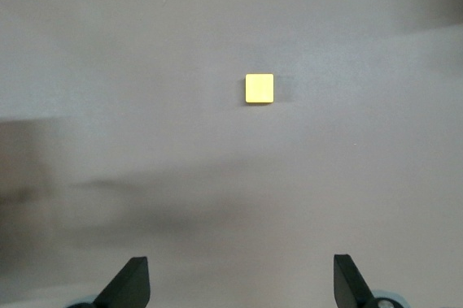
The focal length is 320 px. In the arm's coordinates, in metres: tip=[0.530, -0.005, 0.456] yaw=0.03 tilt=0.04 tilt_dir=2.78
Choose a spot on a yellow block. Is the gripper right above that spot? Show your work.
Yellow block: pixel (259, 84)
Going straight down, the gripper lands at: (263, 153)
Error right in the image ~ -0.006 m
Error up in the image ~ 0.132 m
Image right, in the arm's axes = (cos(yaw), sin(yaw)) = (cos(0.03), sin(0.03)) = (1.000, 0.030)
Image up, in the arm's axes = (-sin(yaw), cos(yaw)) = (-0.030, 1.000)
Move = error right * image right + error up * image up = -0.006 * (1.000, 0.030) + 0.132 * (-0.030, 1.000) = (-0.010, 0.132) m
Goal = tip + move = (0.530, -0.005) + (-0.010, 0.132) = (0.520, 0.127) m
Length of the move = sqrt((-0.010)**2 + 0.132**2) = 0.132 m
Lined up (within 0.02 m)? 0.132 >= 0.02, so no
